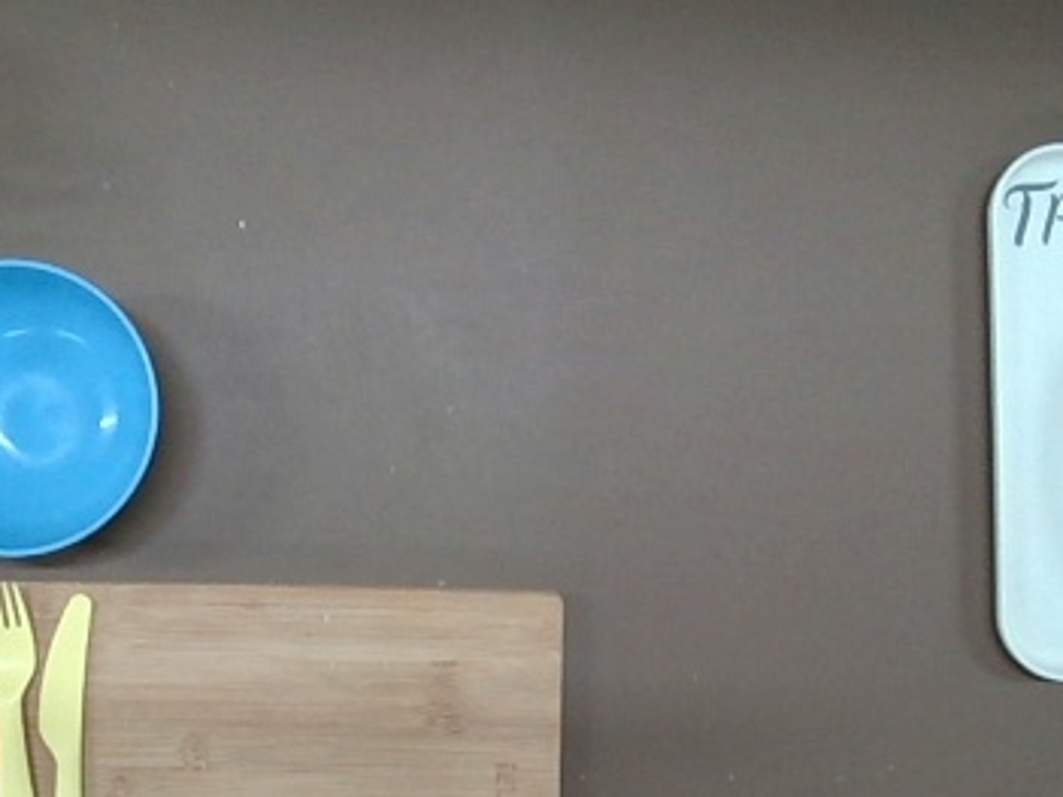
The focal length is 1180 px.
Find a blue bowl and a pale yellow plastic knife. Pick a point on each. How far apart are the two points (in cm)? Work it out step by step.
Blue bowl: at (10, 377), depth ≈ 57.2 cm
Pale yellow plastic knife: at (65, 680), depth ≈ 57.4 cm
Gap across the image ≈ 15.0 cm
Depth gap = 57.4 − 57.2 = 0.2 cm
Distance = √(gap across the image² + depth gap²) = √(15.0² + 0.2²) = 15.0 cm
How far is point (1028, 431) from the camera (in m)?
0.587
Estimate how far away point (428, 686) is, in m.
0.577
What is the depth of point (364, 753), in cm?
57.8
